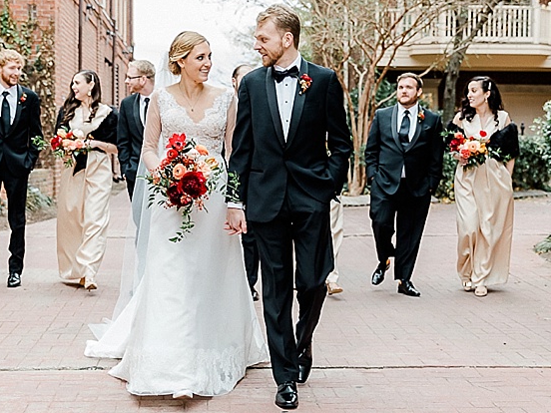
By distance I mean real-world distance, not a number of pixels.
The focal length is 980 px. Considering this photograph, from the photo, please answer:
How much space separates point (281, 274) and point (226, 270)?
54 cm

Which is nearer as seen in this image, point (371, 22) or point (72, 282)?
point (72, 282)

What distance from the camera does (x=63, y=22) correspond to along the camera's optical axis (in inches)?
825

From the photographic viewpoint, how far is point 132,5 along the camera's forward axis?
4454cm

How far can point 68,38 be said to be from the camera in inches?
857

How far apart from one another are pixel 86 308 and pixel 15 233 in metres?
1.51

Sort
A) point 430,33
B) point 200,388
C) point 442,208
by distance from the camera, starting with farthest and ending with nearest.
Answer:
point 430,33 > point 442,208 > point 200,388

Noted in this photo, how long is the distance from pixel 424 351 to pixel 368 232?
906 cm

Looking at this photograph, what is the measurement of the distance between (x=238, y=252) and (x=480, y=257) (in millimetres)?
4126

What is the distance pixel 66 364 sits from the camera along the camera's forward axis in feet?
21.3

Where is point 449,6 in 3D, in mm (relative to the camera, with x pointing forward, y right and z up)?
(22003, 3941, 4528)

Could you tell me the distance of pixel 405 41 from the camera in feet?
79.9

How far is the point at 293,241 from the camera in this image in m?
5.83

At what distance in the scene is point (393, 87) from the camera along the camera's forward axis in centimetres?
2740

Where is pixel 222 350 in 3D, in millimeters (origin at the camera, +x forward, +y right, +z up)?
(5961, -325, -878)

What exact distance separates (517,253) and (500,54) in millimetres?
17410

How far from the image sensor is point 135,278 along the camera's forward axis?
731 centimetres

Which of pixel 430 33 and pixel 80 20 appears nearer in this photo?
pixel 80 20

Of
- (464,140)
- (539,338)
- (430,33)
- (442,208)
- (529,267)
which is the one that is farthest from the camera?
(430,33)

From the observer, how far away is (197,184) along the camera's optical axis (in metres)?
5.58

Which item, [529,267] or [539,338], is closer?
[539,338]

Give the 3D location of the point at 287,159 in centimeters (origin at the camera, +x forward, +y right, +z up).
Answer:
(555, 7, 27)

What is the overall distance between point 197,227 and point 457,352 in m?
2.25
